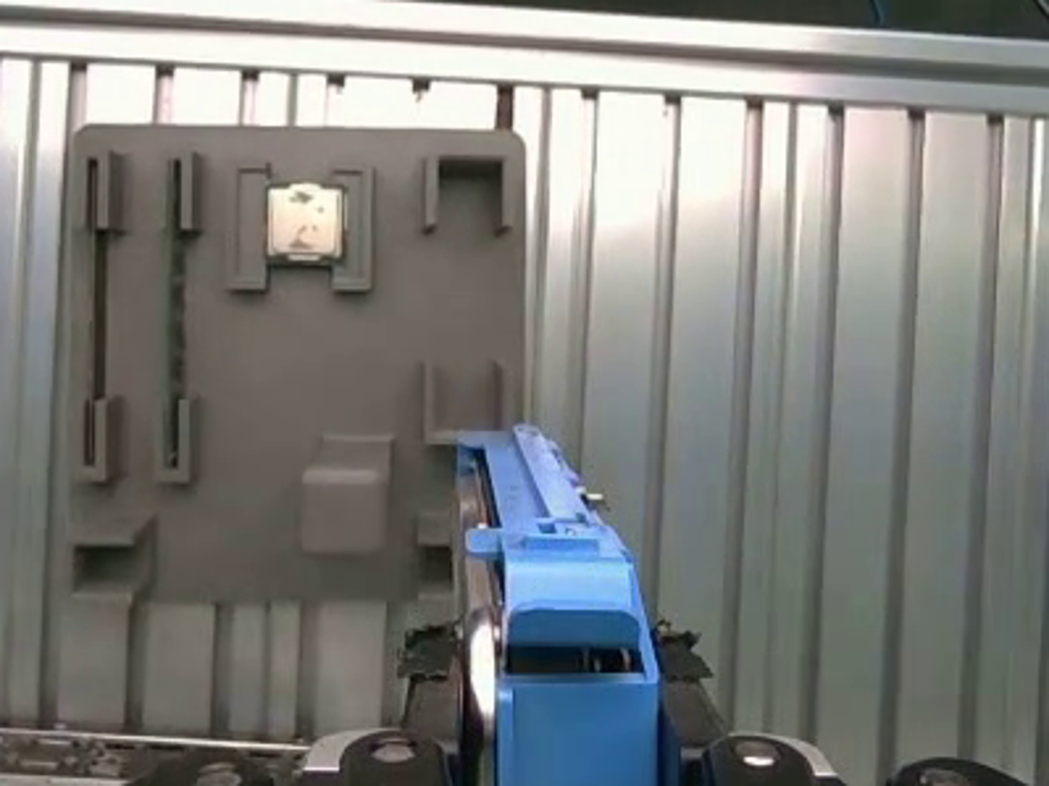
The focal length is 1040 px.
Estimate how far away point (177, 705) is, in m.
0.476
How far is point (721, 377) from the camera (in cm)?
49.2
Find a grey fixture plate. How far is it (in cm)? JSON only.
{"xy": [301, 353], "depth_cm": 47.4}
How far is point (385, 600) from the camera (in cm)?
48.0
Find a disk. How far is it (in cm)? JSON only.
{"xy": [556, 658], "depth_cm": 13.6}
